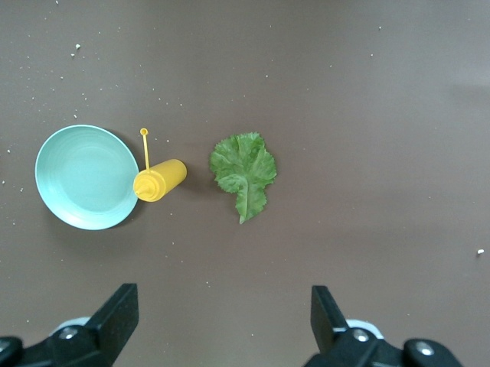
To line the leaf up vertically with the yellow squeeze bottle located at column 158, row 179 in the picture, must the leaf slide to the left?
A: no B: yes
B
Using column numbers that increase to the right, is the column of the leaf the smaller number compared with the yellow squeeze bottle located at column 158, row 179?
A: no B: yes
A
